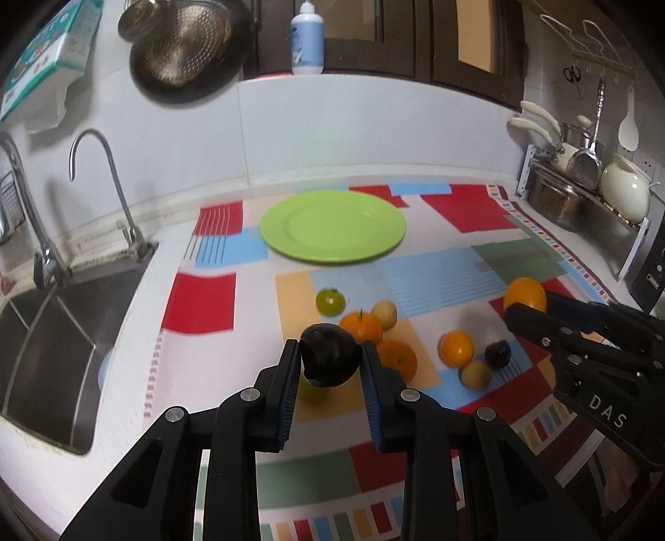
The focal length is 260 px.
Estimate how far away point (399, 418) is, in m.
0.070
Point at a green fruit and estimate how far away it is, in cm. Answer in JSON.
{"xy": [329, 301], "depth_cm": 24.3}
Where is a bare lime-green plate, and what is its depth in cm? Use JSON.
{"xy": [333, 226], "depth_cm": 38.4}
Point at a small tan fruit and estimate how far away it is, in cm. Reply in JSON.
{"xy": [383, 314], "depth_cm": 22.7}
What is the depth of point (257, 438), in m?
0.063
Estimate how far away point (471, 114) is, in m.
0.418
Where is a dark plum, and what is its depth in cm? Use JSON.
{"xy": [331, 359], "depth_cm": 10.5}
